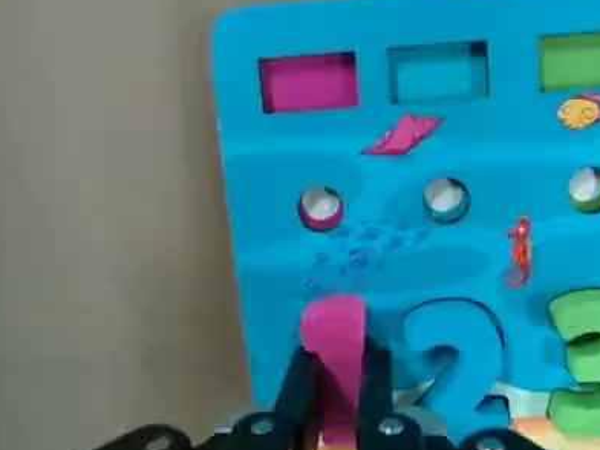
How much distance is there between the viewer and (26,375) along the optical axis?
19.8 cm

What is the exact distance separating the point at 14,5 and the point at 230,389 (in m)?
0.127

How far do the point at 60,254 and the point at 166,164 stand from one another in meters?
0.043

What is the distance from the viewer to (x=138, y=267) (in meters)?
0.185

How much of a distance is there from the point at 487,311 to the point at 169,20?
12.0 centimetres

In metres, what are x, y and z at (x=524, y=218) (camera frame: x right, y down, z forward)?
(0.062, -0.002, 0.159)

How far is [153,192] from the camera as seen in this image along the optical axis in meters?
0.179

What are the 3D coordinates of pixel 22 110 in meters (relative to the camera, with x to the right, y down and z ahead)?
(-0.079, -0.033, 0.180)

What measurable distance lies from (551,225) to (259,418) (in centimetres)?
9.5

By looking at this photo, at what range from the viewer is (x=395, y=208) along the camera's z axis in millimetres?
164

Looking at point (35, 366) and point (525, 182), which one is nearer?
point (525, 182)

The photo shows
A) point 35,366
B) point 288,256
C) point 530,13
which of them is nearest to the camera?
point 530,13

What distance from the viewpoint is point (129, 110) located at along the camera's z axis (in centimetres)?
17.5

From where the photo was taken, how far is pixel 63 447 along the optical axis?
0.201m

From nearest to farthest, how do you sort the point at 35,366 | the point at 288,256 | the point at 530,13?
the point at 530,13 < the point at 288,256 < the point at 35,366

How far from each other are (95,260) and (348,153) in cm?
8.3

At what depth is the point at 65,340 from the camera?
19.3cm

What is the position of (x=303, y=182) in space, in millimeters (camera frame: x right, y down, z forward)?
(1, -12, 167)

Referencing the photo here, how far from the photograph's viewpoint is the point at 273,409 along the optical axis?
4.83 inches

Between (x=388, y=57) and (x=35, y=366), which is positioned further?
(x=35, y=366)

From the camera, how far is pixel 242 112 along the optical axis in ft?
0.544

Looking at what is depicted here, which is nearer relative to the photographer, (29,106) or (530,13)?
(530,13)

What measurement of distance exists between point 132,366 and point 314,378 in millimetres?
76
